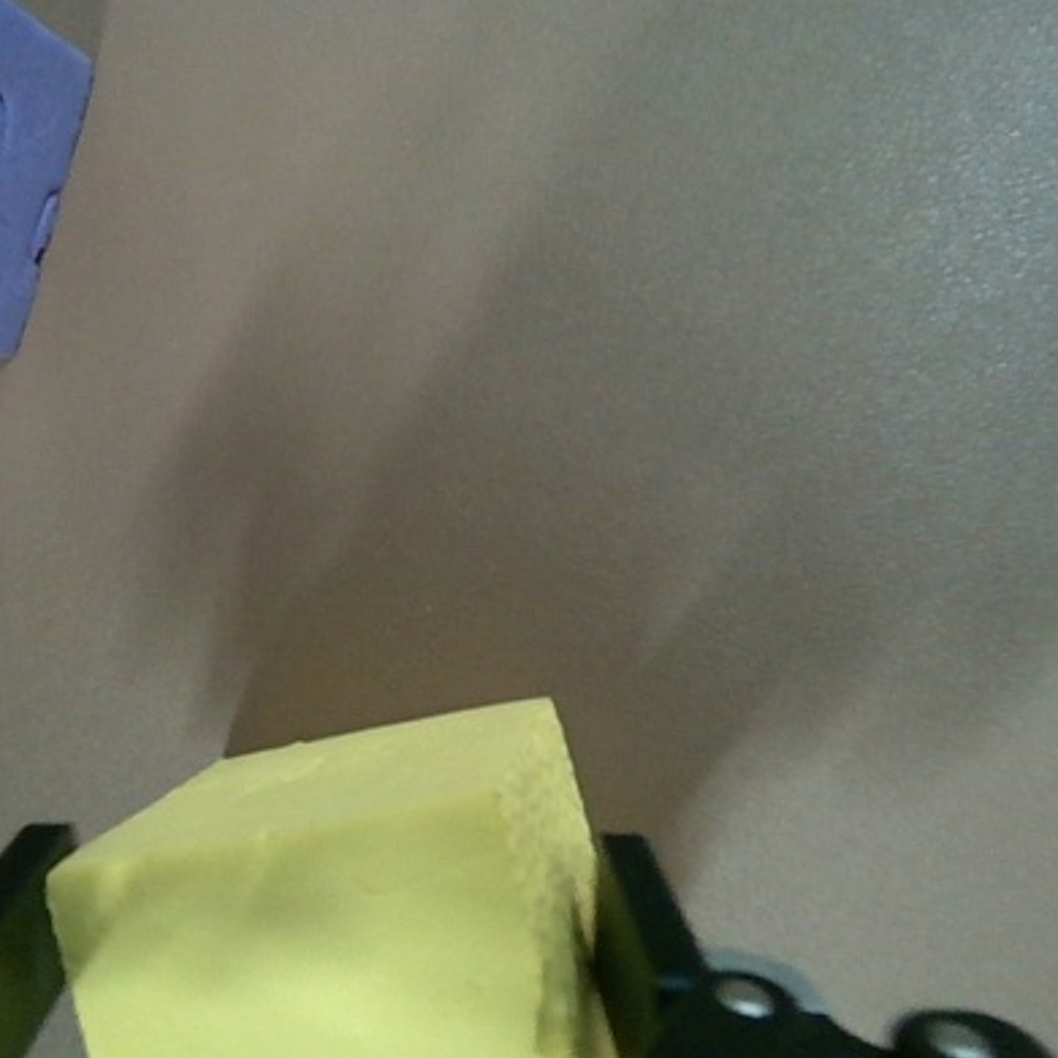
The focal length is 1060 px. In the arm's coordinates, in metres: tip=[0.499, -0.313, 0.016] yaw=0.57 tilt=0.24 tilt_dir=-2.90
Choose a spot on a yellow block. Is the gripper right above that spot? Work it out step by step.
Yellow block: at (340, 926)
Going straight down, the gripper lands at: (335, 902)
Offset right in the image ≈ 0.013 m
Offset up in the image ≈ 0.012 m (as if seen from straight overhead; perspective puts the point's pixel below the landing spot)
Image right, in the arm's axes = (cos(yaw), sin(yaw)) = (cos(0.57), sin(0.57)) = (0.842, 0.540)
Image up, in the arm's axes = (-sin(yaw), cos(yaw)) = (-0.540, 0.842)
Move = offset right × image right + offset up × image up = 0.013 × (0.842, 0.540) + 0.012 × (-0.540, 0.842) = (0.004, 0.017) m
Goal = tip + move = (0.499, -0.313) + (0.004, 0.017) = (0.503, -0.296) m
Distance to move = √(0.004² + 0.017²) = 0.017 m
Lined up (within 0.02 m)? 0.017 < 0.02, so yes
